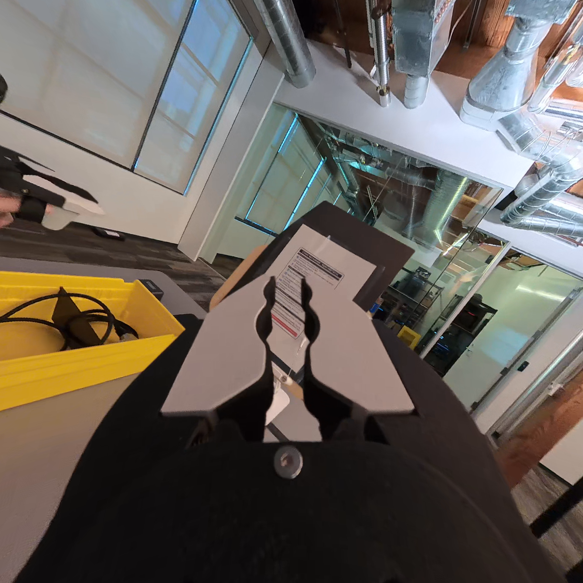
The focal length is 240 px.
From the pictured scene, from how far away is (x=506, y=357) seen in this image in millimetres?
3415

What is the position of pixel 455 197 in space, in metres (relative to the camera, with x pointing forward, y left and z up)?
(3.881, -2.609, 1.496)

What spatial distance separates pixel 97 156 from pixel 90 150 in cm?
7.1

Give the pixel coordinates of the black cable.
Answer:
(94,315)

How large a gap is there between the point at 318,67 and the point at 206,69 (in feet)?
4.318

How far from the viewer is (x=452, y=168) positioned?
244.0 cm

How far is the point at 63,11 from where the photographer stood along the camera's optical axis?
5.961ft

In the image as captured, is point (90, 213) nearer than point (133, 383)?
No

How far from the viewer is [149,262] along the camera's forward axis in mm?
2733

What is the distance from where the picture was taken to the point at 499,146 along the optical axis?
223.4 cm

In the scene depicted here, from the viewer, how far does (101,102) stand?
2242 mm

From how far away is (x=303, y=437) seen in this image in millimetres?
577

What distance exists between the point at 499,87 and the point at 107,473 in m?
2.916

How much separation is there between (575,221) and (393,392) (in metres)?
3.840

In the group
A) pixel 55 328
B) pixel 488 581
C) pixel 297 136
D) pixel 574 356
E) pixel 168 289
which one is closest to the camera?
pixel 488 581

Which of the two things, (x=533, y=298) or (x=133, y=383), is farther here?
(x=533, y=298)

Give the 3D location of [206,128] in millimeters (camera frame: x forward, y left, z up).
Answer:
(3125, 1092, 2085)

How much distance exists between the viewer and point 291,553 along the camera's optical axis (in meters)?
0.039
